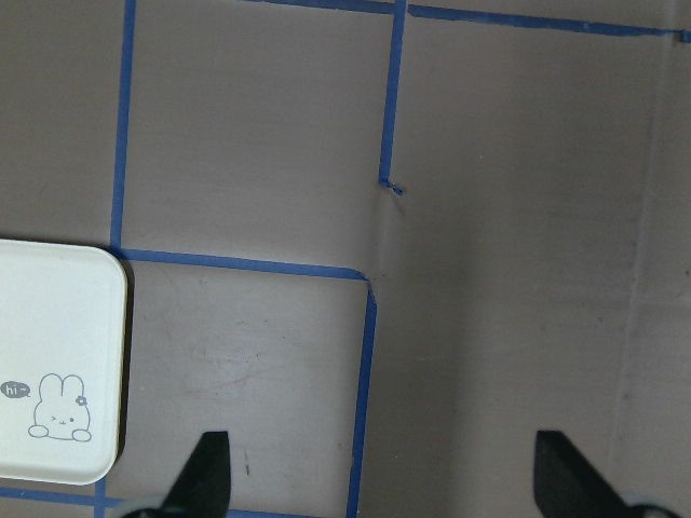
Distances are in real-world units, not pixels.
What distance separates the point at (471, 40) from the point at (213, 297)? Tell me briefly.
Approximately 33.2 cm.
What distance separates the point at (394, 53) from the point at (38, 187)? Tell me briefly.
Approximately 34.8 cm.
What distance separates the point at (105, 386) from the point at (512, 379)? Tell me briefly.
Approximately 38.3 cm.
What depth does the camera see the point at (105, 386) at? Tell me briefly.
The depth is 47.1 cm.
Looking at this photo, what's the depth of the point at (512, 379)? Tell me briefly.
Around 47.1 cm.
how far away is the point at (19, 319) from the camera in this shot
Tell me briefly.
Approximately 46.8 cm.
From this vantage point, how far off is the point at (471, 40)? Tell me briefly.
Depth: 45.0 cm.
